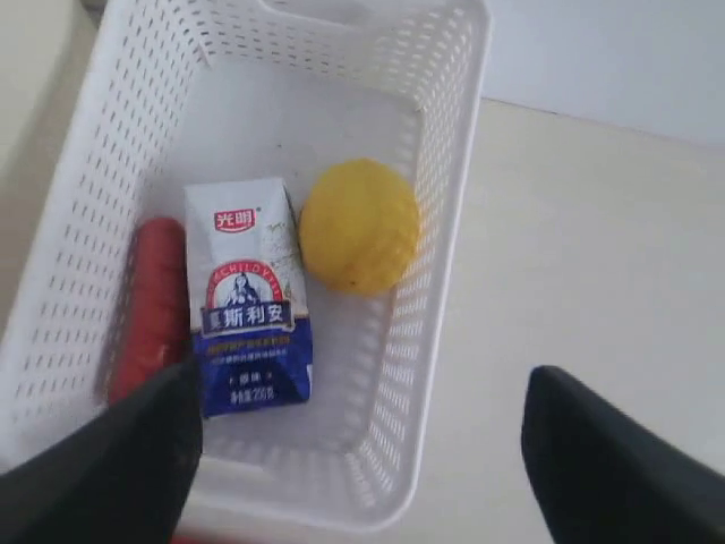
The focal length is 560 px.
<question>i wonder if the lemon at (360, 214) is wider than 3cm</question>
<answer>yes</answer>
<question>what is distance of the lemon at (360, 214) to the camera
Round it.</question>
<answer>The depth is 24cm.</answer>
